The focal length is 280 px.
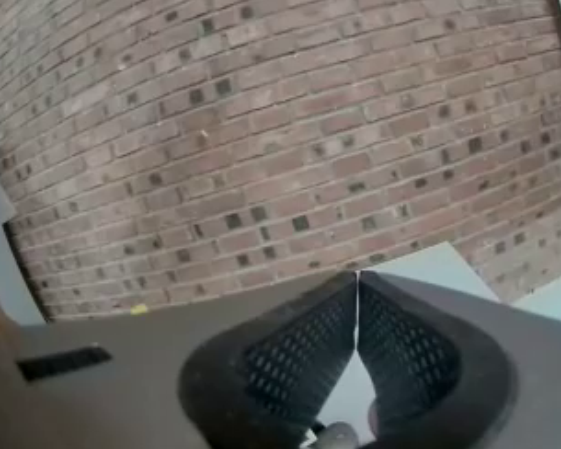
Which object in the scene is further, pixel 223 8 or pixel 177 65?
pixel 177 65

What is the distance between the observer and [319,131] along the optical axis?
2.244ft

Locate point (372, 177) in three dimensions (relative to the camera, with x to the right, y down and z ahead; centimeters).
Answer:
(23.9, -11.8, 70.2)

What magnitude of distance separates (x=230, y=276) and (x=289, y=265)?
0.606 feet

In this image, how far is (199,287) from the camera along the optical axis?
92.9cm

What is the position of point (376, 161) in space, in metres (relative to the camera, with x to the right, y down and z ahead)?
(0.246, -0.160, 0.685)

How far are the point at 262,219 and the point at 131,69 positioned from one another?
57.6 centimetres

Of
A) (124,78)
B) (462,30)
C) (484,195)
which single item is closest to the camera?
(462,30)

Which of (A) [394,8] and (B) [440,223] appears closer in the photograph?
(A) [394,8]

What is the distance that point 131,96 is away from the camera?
2.467ft

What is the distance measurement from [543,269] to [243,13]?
49.98 inches

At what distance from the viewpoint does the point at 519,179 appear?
2.063ft

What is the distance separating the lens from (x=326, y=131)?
0.680 m

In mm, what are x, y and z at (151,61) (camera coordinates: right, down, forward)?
(-391, -424, 704)

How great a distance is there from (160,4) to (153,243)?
70.1cm

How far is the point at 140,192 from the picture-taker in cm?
85.1

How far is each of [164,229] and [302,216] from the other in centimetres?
42.2

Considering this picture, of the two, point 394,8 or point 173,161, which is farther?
point 173,161

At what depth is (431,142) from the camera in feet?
2.097

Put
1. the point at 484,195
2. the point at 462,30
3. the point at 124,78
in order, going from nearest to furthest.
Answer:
the point at 462,30 → the point at 484,195 → the point at 124,78

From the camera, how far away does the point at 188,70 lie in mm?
693

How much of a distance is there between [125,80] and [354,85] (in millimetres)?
662

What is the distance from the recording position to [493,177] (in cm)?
64.2
